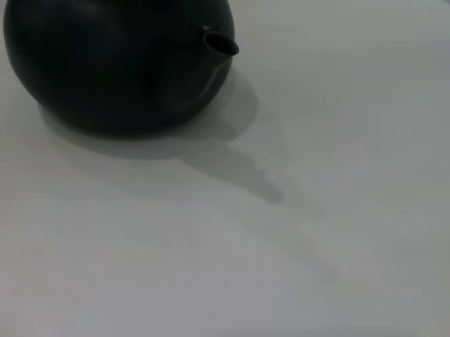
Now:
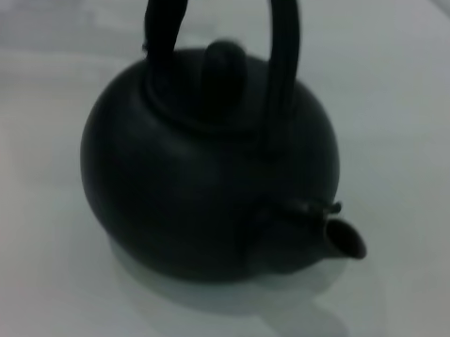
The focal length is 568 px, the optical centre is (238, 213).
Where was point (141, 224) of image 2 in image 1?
[61, 74]
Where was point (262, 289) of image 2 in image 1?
[181, 141]
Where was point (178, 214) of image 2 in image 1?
[90, 58]
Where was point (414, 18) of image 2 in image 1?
out of view
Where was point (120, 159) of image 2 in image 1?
[36, 19]
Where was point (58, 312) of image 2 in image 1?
[2, 168]
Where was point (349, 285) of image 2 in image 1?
[257, 133]
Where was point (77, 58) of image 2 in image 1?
out of view
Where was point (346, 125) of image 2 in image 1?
[255, 17]
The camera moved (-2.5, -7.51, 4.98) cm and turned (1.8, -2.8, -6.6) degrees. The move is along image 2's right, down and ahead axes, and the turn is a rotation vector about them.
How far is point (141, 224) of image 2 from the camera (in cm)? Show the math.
Same point in image 1: (61, 74)
Lens distortion: small
Without the rotation = (61, 74) rotated by (-1.8, 2.8, 6.6) degrees = (108, 77)
Disparity in y = 77 - 224 = -147 px
Pixels from centre = 77 - 213 = -136 px
Depth = (focal length × move down - pixels from centre × move ahead) / disparity = (568 × (-7.51) - (-136) × 4.98) / (-147) = (-4265.68 - (-677.28)) / (-147) = -3588.4 / (-147) = 24.4 cm
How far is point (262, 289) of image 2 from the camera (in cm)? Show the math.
Same point in image 1: (181, 141)
Lens distortion: small
Without the rotation = (181, 141) rotated by (-1.8, 2.8, 6.6) degrees = (217, 155)
Disparity in y = 155 - 289 = -134 px
Pixels from centre = 155 - 213 = -58 px
Depth = (focal length × move down - pixels from centre × move ahead) / disparity = (568 × (-7.51) - (-58) × 4.98) / (-134) = (-4265.68 - (-288.84)) / (-134) = -3976.84 / (-134) = 29.7 cm
